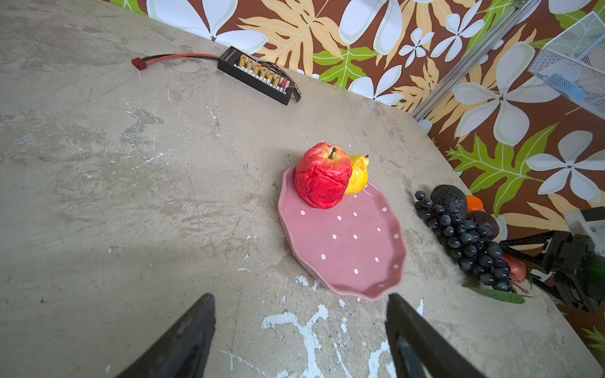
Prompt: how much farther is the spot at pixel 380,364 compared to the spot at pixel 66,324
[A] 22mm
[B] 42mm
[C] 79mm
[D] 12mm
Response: C

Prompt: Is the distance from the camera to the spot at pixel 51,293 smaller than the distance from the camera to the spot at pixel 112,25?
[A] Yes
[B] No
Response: A

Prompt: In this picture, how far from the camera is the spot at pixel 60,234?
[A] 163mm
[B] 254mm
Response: A

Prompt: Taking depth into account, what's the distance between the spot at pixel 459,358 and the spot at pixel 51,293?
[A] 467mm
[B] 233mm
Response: B

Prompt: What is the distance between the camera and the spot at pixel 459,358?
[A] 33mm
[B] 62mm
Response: B

